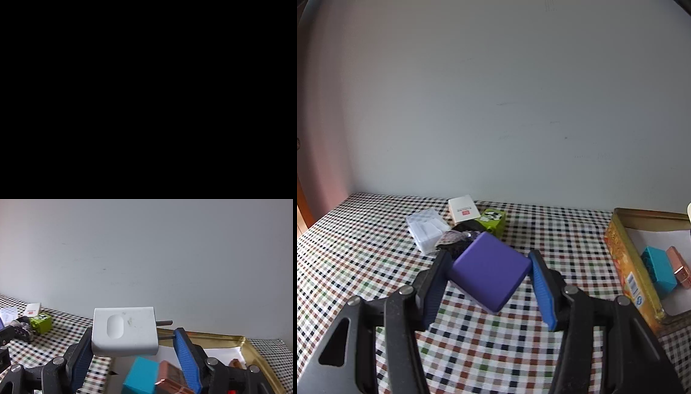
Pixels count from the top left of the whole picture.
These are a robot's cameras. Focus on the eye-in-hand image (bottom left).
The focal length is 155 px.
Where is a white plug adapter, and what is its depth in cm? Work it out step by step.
Pixel: (125, 333)
Edges: (92, 333), (156, 331)
Apparent size = sqrt((156 - 92)^2 + (333 - 331)^2) = 64 px
Real size: about 4.5 cm
Depth = focal length * real size / apparent size = 155 * 4.5 / 64 = 10.9 cm
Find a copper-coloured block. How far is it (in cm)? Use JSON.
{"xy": [175, 381], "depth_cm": 17.2}
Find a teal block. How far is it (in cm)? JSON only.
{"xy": [140, 381], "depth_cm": 17.5}
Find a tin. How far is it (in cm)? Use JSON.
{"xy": [258, 358], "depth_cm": 20.9}
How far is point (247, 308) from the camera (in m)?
0.340
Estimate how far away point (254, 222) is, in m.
0.273
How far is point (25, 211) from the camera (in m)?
0.333
